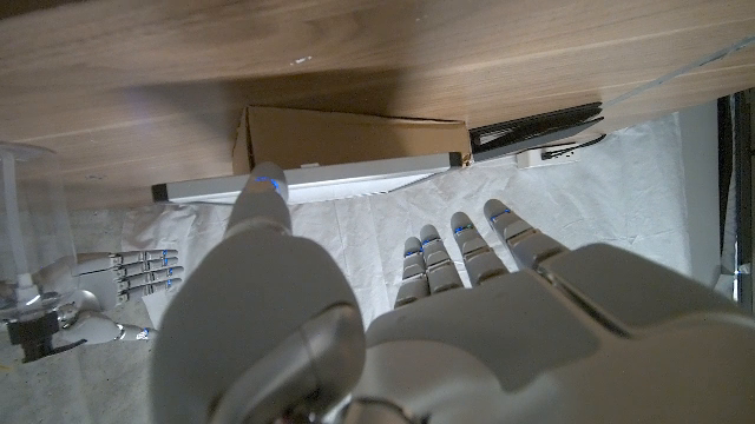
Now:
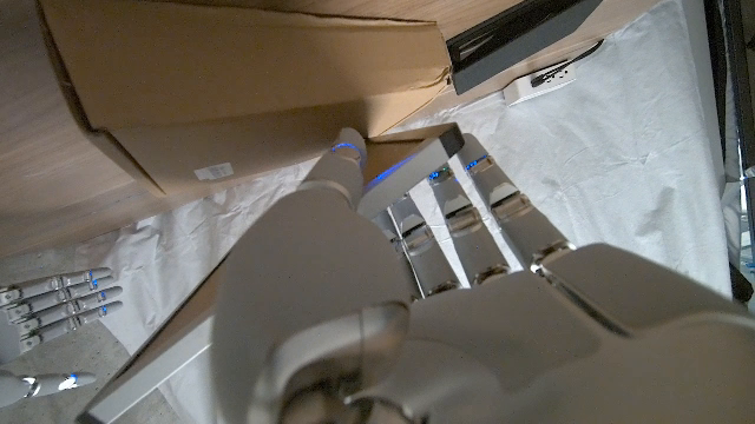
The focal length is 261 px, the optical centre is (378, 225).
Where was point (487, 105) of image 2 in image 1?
[501, 164]
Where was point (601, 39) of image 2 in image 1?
[604, 134]
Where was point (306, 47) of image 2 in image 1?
[377, 137]
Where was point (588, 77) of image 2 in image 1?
[591, 159]
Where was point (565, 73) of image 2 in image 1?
[572, 154]
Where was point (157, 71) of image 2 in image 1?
[295, 149]
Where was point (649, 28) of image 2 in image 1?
[648, 131]
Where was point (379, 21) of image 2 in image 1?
[425, 121]
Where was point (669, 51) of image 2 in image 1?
[663, 153]
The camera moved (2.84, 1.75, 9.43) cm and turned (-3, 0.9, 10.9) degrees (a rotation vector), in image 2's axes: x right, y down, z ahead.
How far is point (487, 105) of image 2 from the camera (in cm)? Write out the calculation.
Same point in image 1: (501, 164)
Lens distortion: small, but non-square pixels can throw off triangulation
Depth ≈ 71.2 cm
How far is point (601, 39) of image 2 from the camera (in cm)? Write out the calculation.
Same point in image 1: (604, 134)
Lens distortion: small, but non-square pixels can throw off triangulation
Depth ≈ 55.3 cm
